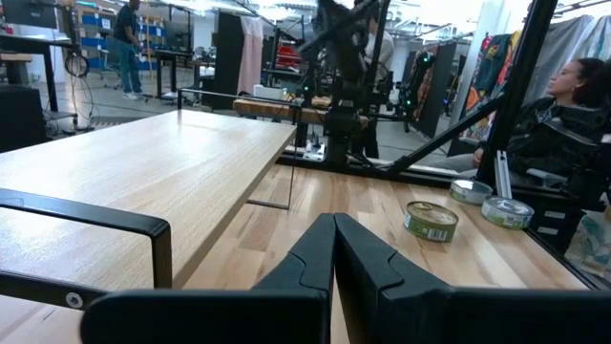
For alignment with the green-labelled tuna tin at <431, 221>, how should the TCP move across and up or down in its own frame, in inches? Move 7 in right and 7 in down.
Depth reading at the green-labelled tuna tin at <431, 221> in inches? It's roughly 19 in from the lens.
